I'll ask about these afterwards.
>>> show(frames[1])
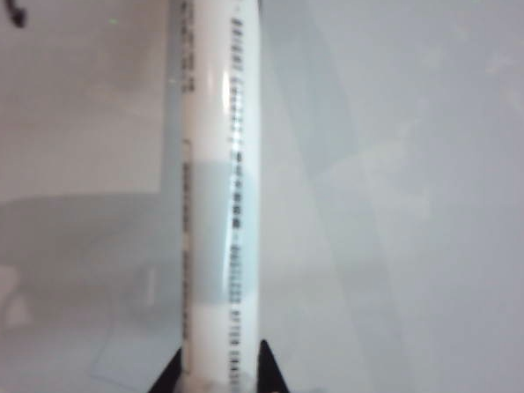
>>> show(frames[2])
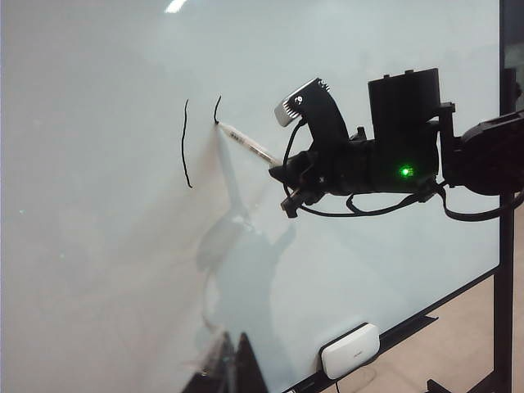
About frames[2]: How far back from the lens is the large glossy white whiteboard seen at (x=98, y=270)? 0.484 m
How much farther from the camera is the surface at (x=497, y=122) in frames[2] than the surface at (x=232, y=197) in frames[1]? 0.257 m
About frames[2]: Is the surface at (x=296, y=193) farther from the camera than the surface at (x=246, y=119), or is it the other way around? The surface at (x=246, y=119)
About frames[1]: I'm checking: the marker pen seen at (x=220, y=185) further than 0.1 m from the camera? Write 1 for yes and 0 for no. 0
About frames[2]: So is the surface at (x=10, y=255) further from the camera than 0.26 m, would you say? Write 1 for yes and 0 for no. 1
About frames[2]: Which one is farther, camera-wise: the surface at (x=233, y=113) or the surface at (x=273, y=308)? The surface at (x=273, y=308)
